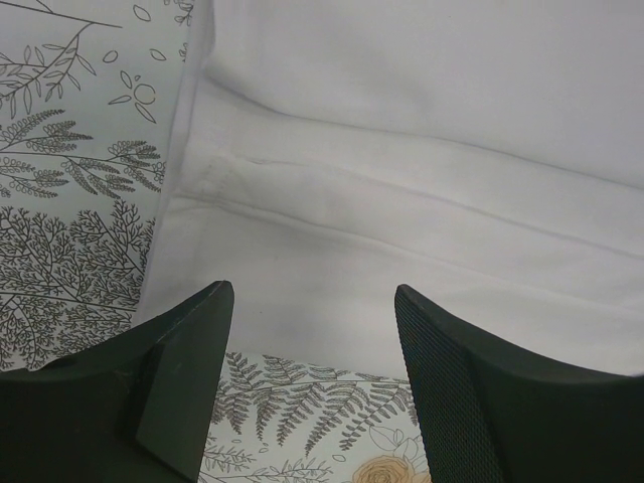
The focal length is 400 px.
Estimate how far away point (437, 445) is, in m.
0.10
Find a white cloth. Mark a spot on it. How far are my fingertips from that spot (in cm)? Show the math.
Where the fingertips would meet: at (310, 293), depth: about 14.9 cm
White cloth: at (318, 211), depth: about 18.5 cm
Ahead = object depth - fingertip depth = 18.5 - 14.9 = 3.6 cm
Right of the fingertips: about 0.3 cm
Down from the fingertips: about -3.4 cm
Total distance = sqrt(ahead^2 + right^2 + down^2) = sqrt(3.6^2 + 0.3^2 + (-3.4)^2) = 5.0 cm
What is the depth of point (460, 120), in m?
0.18
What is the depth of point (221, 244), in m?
0.18
